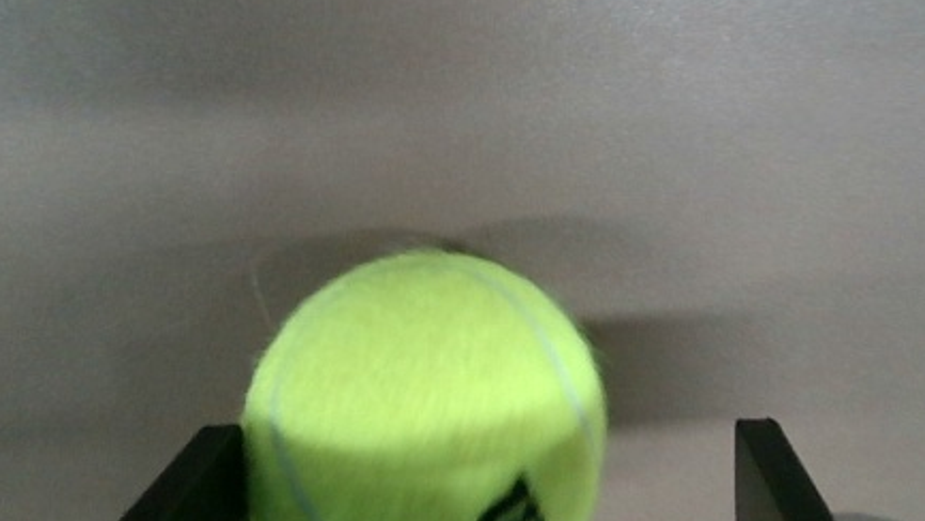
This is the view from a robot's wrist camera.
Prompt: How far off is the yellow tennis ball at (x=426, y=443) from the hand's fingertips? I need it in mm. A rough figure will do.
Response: ~35 mm.

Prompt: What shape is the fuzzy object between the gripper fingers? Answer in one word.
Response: Round

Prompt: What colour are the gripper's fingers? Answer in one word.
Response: Black

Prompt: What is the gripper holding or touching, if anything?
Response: The left finger appears to be touching a tennis ball, while the right finger is clear of it.

